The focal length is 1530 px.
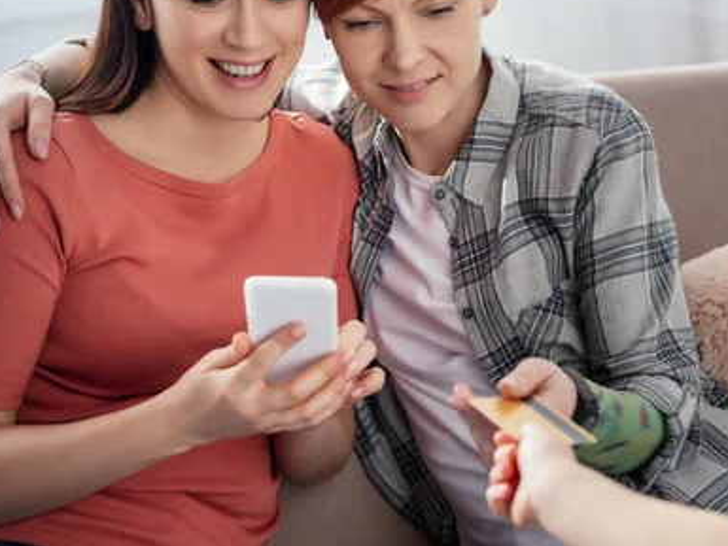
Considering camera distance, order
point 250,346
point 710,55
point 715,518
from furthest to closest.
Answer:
point 710,55 → point 250,346 → point 715,518

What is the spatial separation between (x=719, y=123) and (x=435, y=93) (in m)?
0.51

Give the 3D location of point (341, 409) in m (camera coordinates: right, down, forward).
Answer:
(-0.02, 0.15, 1.65)

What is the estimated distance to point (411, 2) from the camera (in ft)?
5.02

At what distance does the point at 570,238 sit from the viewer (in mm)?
1600

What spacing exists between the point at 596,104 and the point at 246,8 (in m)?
0.39

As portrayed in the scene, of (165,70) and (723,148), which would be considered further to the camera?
(723,148)

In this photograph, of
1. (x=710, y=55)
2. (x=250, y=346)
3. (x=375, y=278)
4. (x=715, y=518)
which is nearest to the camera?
(x=715, y=518)

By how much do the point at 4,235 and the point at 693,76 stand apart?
0.91 meters

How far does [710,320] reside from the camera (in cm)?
175

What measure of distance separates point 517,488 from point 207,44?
566 mm

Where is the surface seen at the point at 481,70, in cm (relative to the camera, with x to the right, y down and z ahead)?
(13, -22, 167)

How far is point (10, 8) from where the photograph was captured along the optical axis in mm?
2820

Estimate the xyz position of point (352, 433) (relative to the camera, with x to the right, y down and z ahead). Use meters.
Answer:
(-0.01, 0.18, 1.68)

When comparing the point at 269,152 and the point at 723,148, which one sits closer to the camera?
the point at 269,152

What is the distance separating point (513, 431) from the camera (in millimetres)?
1205

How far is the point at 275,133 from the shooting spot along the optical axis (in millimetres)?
1649

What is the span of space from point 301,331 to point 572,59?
6.22 feet

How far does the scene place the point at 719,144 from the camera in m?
1.91

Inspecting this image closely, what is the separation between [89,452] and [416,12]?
543mm

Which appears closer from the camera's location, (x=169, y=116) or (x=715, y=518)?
(x=715, y=518)

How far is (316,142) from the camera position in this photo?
1671 mm

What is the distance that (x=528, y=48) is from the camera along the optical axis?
10.2 feet
